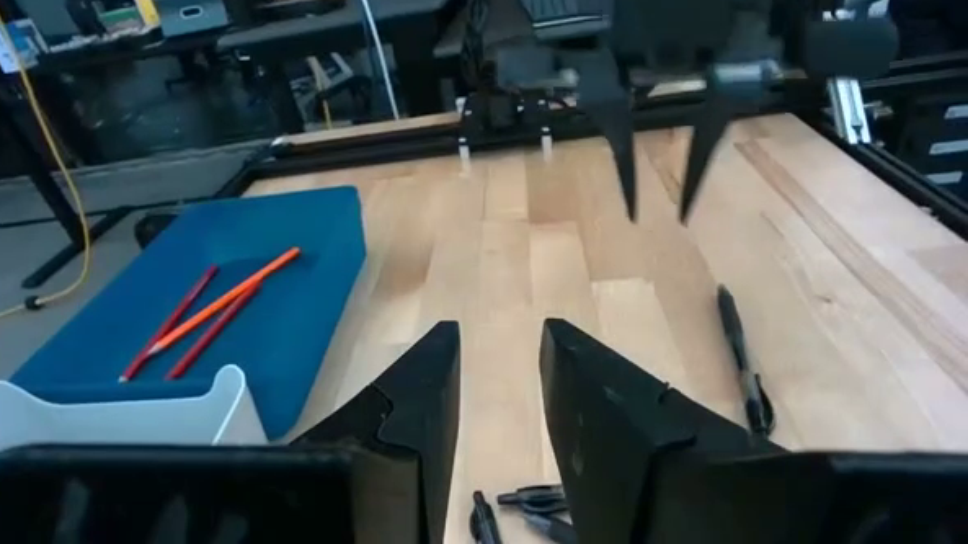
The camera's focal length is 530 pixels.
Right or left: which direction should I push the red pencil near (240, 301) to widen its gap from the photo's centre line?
Left.
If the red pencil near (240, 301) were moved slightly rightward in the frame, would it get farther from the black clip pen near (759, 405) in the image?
No.
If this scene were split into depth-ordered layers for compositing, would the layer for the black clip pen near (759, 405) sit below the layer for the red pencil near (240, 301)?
No.
